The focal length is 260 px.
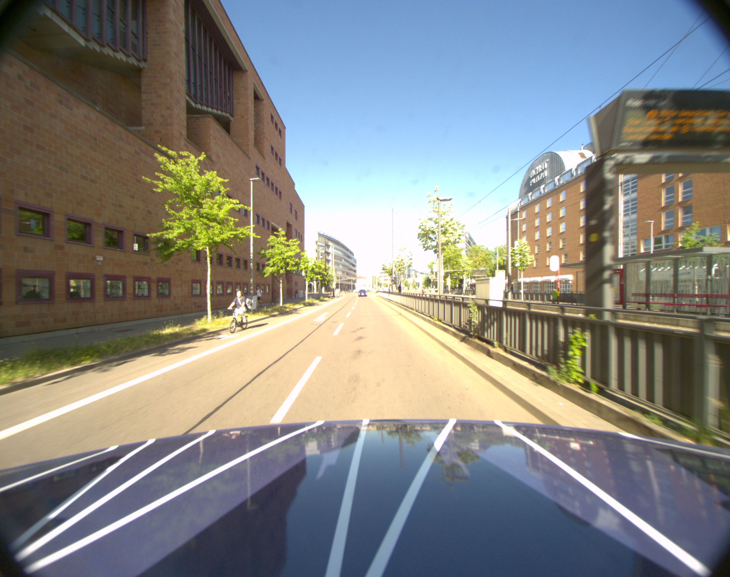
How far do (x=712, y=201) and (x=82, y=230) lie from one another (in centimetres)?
4876

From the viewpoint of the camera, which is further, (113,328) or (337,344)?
(113,328)

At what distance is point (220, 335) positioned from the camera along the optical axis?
34.4ft

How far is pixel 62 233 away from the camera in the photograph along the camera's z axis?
27.9 feet

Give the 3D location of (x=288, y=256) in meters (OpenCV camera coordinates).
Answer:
(-6.35, -2.81, 20.82)

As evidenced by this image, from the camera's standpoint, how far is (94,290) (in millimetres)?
9501

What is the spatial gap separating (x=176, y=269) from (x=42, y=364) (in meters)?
8.67

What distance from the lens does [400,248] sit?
2332cm

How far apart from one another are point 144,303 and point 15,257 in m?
4.45

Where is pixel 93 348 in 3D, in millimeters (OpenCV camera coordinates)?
(-7537, 1557, 7064)

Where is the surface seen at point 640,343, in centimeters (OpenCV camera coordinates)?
(790, 151, 738)

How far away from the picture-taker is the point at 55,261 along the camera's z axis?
27.3ft

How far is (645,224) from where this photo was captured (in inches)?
1251

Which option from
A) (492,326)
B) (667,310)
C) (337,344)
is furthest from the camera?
(667,310)

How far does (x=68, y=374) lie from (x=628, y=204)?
5180 cm

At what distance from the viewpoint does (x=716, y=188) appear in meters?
25.3

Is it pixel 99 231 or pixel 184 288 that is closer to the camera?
pixel 99 231

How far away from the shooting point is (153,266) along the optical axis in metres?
12.1

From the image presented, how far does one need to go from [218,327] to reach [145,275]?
14.9 feet

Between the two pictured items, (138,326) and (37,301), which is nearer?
(37,301)

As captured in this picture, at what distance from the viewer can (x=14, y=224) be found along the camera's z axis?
24.1 ft

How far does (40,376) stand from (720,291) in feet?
72.5

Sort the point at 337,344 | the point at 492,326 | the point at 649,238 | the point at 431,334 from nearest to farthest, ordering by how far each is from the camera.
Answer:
the point at 492,326 → the point at 337,344 → the point at 431,334 → the point at 649,238
